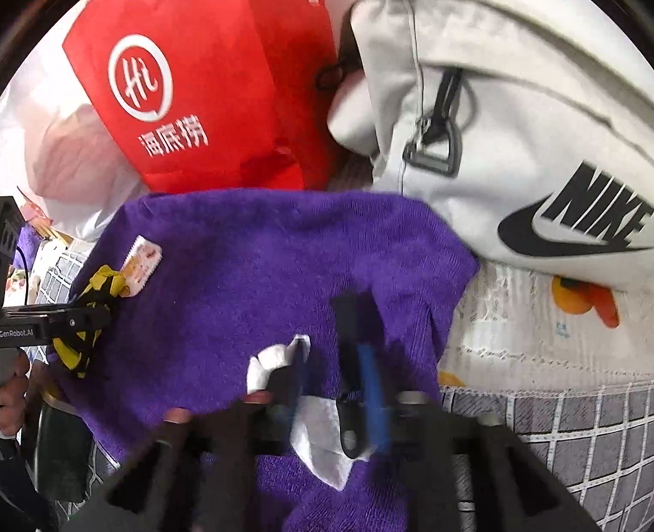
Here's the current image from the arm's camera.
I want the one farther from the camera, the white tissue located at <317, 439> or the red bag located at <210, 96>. The red bag.
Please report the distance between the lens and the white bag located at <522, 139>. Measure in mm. 93 millimetres.
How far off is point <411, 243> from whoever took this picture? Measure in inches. 5.6 inches.
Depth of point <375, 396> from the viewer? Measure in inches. 3.0 inches.
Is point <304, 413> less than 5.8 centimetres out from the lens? No.
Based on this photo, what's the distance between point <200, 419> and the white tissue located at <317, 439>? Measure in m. 0.067 metres.
